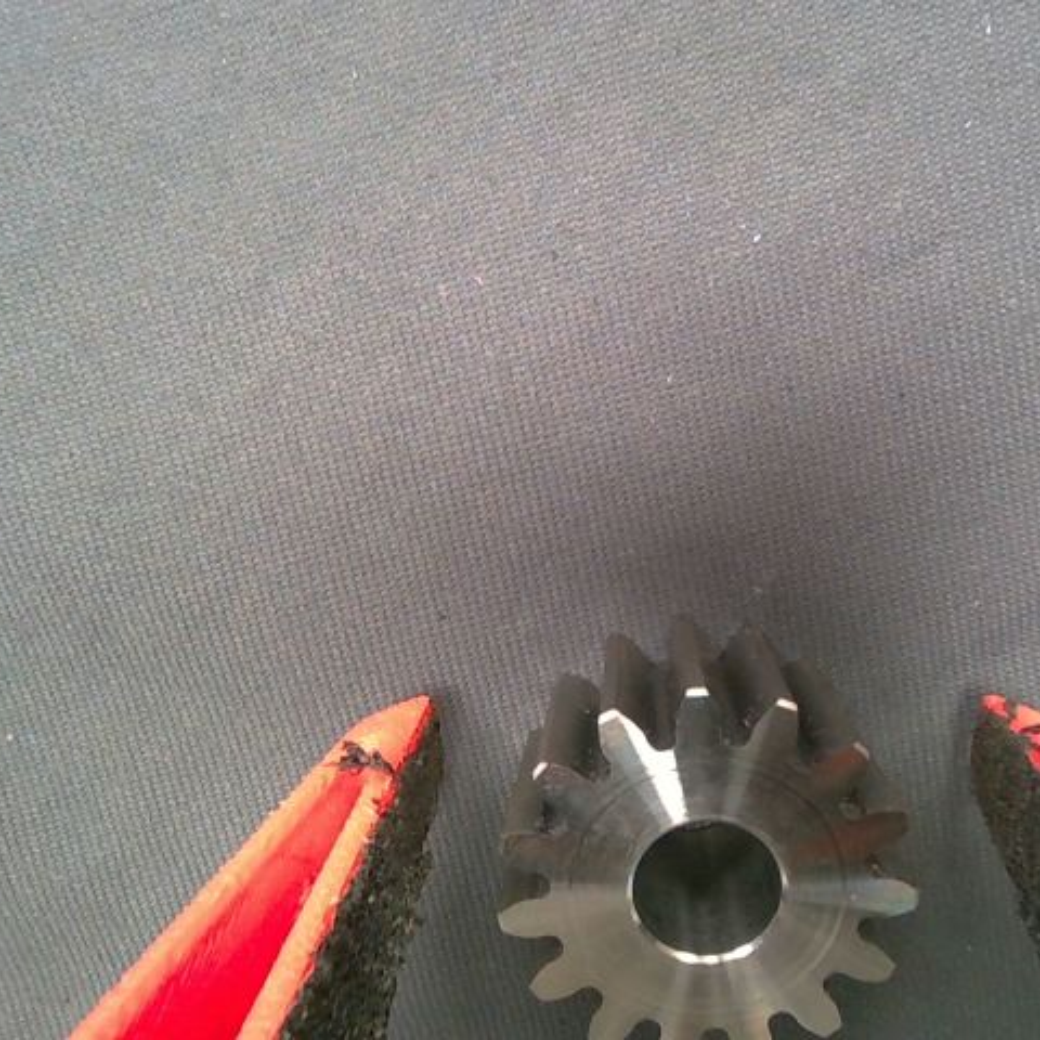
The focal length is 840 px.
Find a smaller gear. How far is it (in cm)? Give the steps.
Pixel: (705, 869)
Opposite edges: (505, 829), (902, 829)
Size in pixels = 902 - 505 = 397 px
Physical size ≈ 3.9 cm
Distance = focal length · physical size / size in pixels = 840 · 3.9 / 397 = 8.3 cm
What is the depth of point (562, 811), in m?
0.080
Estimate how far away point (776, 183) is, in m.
0.095
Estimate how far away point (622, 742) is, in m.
0.079
